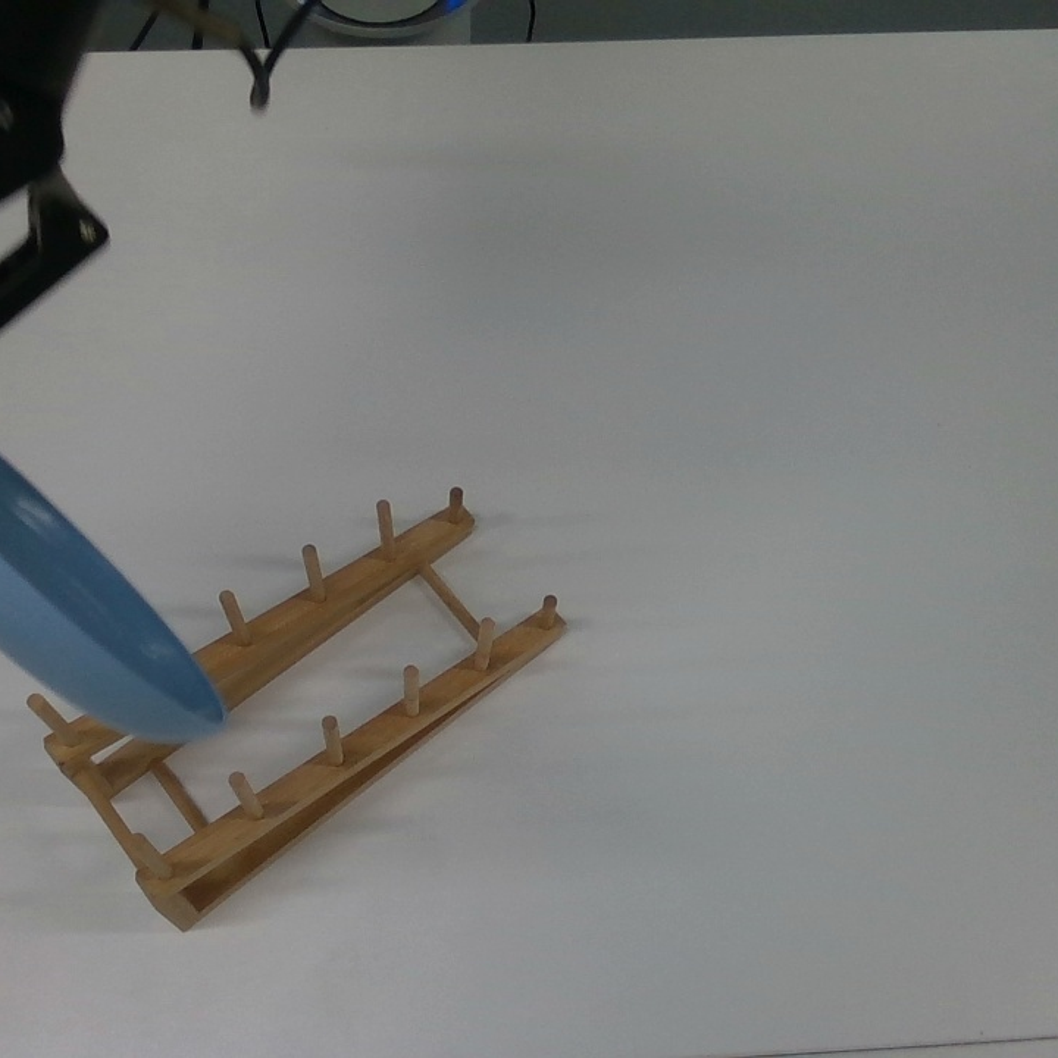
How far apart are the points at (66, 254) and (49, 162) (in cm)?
3.0
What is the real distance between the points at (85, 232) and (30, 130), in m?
0.04
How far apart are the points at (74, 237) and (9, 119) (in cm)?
4.2
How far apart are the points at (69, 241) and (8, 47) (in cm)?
7.1
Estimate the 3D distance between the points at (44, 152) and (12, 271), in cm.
4.0
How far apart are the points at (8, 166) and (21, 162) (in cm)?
0.4
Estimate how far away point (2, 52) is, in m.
0.38
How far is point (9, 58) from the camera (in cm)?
38.5
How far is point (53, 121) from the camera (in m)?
0.42
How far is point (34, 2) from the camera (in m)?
0.38
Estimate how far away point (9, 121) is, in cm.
41.5
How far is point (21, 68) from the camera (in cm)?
39.0
